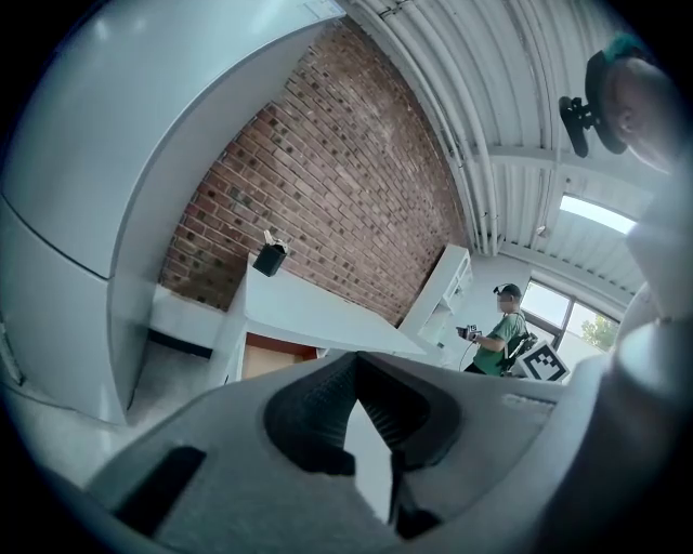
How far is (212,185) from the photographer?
0.59 m

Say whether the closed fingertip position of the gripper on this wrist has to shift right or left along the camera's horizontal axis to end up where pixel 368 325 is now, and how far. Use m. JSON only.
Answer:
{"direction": "right", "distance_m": 0.093}

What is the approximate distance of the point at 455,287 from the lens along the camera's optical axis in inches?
73.19

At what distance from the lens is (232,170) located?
61.2 cm

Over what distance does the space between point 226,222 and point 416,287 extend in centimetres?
192.0

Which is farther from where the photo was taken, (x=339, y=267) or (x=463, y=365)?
(x=463, y=365)

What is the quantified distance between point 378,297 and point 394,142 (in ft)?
4.41

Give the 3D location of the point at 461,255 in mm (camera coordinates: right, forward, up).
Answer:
(1296, 1725, 197)

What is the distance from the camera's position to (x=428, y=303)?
5.821 ft

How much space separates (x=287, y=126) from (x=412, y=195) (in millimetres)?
1108

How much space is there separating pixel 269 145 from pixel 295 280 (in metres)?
0.74

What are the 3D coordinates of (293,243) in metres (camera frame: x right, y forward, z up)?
(-0.346, 0.932, 0.170)

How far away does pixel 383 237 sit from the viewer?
1323 mm

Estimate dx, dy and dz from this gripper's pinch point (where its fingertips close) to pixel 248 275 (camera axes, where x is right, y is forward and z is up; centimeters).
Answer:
(-38.3, 42.4, 4.3)

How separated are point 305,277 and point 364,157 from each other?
900 millimetres

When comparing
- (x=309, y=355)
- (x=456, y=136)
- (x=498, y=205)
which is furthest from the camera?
(x=498, y=205)

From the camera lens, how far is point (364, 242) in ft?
4.03

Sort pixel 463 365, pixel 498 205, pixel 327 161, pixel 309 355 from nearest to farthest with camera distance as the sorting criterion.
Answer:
pixel 309 355 < pixel 327 161 < pixel 498 205 < pixel 463 365

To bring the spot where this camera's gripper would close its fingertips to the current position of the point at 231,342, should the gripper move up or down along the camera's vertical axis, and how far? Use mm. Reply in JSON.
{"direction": "down", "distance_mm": 177}

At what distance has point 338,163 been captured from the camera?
2.937 ft

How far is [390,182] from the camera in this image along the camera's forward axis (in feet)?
3.79

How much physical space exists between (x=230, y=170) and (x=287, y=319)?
0.77 metres

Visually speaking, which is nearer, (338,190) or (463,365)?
(338,190)

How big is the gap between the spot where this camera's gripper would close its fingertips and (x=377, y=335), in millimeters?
816

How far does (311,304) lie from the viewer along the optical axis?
70.3 centimetres

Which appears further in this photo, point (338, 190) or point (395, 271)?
point (395, 271)

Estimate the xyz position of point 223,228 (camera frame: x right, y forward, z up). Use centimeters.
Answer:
(-64.9, 68.8, 22.1)
